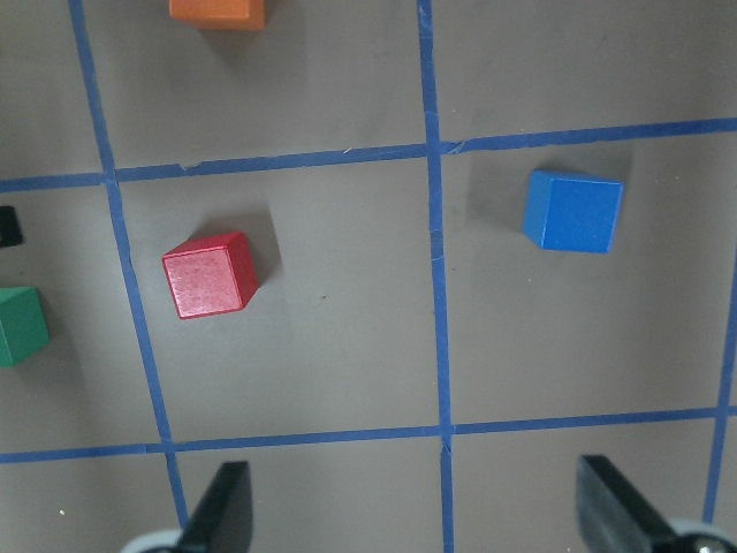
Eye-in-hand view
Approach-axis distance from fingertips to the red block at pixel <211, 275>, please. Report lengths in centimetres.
About 21.5 centimetres along the axis.
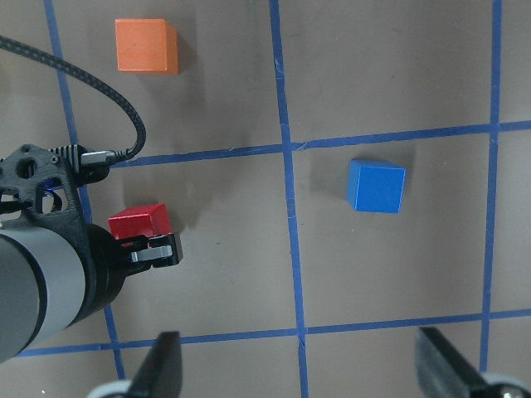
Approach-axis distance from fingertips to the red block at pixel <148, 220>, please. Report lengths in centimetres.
About 25.0 centimetres along the axis.
